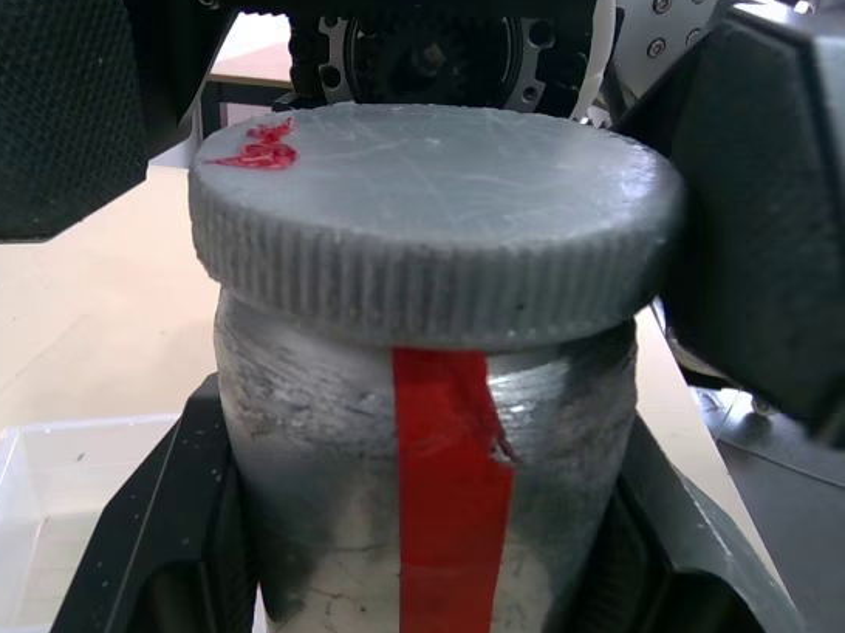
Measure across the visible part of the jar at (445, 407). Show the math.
Actual size: about 4.3 cm
Endpoints: (223, 407), (633, 407)
Apparent size = 633 - 223 = 410 px
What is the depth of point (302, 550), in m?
0.064
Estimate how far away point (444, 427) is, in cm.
5.5
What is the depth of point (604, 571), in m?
0.066
